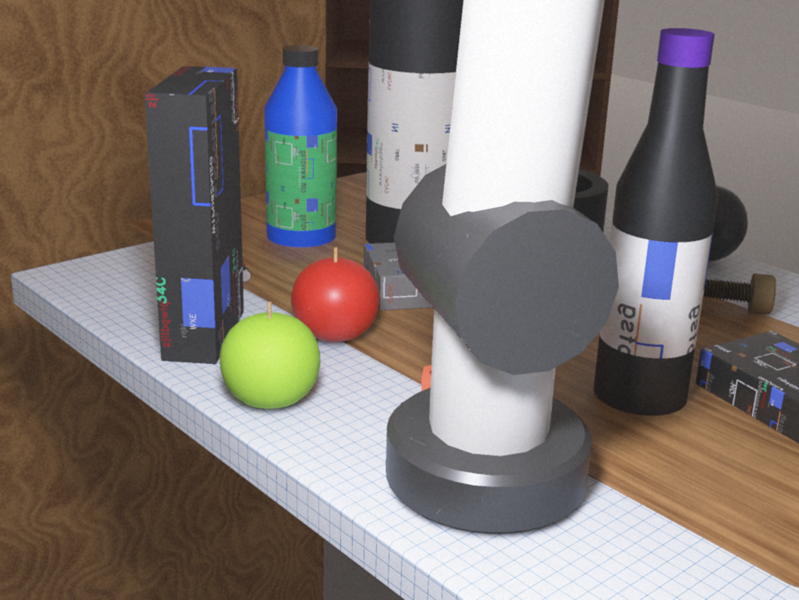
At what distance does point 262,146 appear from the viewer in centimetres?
133.4

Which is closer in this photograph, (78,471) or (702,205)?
(702,205)

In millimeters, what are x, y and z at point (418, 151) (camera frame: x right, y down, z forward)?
(16, -123, 893)

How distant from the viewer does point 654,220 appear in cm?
62.9

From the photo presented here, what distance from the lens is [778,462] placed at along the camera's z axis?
62.9 centimetres

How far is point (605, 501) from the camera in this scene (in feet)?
1.93

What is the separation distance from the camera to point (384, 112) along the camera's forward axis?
0.89m

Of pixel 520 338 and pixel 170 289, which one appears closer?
pixel 520 338

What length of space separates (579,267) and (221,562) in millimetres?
1118

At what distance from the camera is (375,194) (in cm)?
92.6

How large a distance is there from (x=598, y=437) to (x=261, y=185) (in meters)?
0.79

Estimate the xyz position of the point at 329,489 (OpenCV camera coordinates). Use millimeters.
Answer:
(-38, 104, 591)

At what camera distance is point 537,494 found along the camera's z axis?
546 mm

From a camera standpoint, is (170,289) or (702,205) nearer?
(702,205)

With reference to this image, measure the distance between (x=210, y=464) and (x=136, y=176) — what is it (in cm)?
41.9

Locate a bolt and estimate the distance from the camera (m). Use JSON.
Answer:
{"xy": [744, 292], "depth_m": 0.826}

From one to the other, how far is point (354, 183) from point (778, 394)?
56.6cm

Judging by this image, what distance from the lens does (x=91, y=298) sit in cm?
82.4
